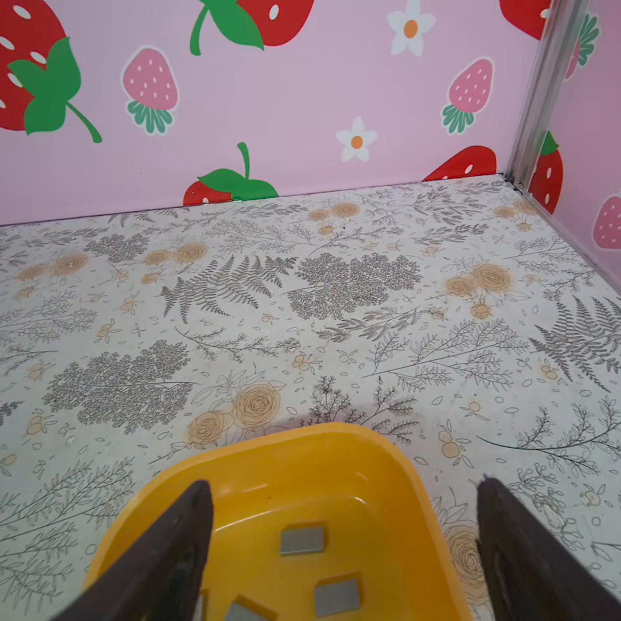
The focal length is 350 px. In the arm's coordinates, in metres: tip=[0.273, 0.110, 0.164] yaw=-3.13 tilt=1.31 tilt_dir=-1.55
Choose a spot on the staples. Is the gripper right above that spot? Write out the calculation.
Staples: pixel (303, 540)
Where the gripper would land: (354, 609)
Error right in the image ≈ -0.031 m
Error up in the image ≈ 0.032 m
Image right, in the arm's axes = (cos(yaw), sin(yaw)) = (cos(-3.13), sin(-3.13)) = (-1.000, -0.012)
Image up, in the arm's axes = (-sin(yaw), cos(yaw)) = (0.012, -1.000)
Move = error right × image right + error up × image up = -0.031 × (-1.000, -0.012) + 0.032 × (0.012, -1.000) = (0.031, -0.032) m
New position = tip + move = (0.273, 0.110) + (0.031, -0.032) = (0.304, 0.078) m
Length of the move = √(0.031² + (-0.032)²) = 0.045 m
Lined up (within 0.02 m)? 0.045 ≥ 0.02, so no
